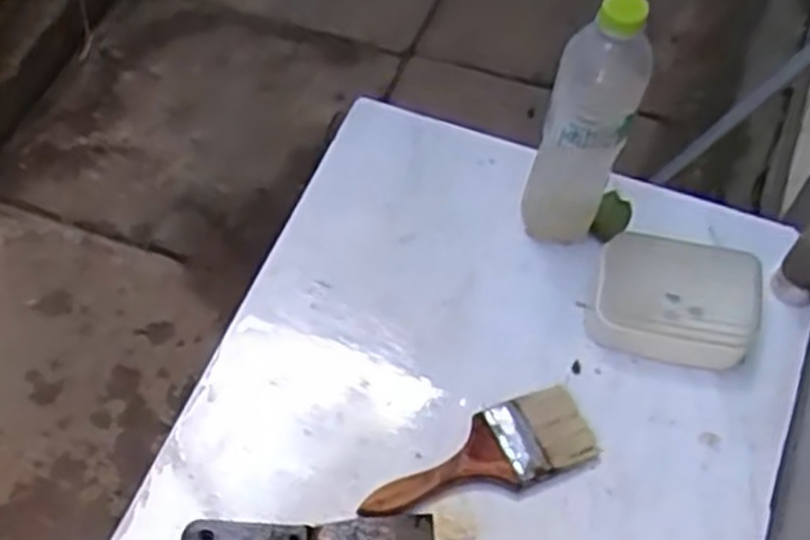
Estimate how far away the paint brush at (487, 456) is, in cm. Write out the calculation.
Opposite edges: (357, 509), (587, 422)
Actual size across the view ≈ 19.0 cm
Apparent size = sqrt((587 - 357)^2 + (509 - 422)^2) = 246 px
Focal length ≈ 910 px
Depth = focal length * actual size / apparent size = 910 * 19.0 / 246 = 70.3 cm
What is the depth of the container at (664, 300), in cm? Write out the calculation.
Opposite edges: (594, 287), (760, 318)
Actual size across the view ≈ 14.0 cm
Apparent size = sqrt((760 - 594)^2 + (318 - 287)^2) = 169 px
Depth = focal length * actual size / apparent size = 910 * 14.0 / 169 = 75.4 cm
